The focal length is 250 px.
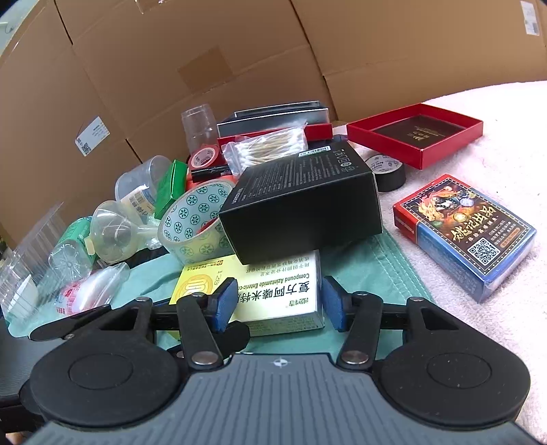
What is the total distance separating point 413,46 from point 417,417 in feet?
1.550

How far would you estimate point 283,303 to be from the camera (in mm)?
130

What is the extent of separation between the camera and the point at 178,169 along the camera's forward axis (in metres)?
0.304

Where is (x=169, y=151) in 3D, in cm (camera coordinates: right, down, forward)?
(-18.7, -11.8, 38.8)

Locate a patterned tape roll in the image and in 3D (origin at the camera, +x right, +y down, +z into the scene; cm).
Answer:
[195, 223], at (-9.5, 0.1, 27.3)

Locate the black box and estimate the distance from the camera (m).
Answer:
(304, 205), 0.150 m

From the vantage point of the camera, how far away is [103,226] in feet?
0.909

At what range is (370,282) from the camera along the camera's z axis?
0.494ft

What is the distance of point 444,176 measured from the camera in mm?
167

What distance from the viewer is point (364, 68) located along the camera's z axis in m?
0.338

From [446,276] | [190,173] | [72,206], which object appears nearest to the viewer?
[446,276]

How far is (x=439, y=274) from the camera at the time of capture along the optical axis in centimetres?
13.2

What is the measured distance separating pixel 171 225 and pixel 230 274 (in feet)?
0.384

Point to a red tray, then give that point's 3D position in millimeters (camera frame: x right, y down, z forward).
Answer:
(417,132), at (150, -99, 242)

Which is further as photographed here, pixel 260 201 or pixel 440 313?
pixel 260 201

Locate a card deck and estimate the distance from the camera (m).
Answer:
(464,232), 0.122 m

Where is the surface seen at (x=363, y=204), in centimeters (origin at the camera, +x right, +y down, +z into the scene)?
(4.9, -1.1, 14.8)

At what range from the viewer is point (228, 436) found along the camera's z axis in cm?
3.3

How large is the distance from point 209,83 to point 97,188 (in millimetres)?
296

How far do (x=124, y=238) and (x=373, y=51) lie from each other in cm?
45.9

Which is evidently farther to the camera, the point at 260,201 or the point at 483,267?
the point at 260,201
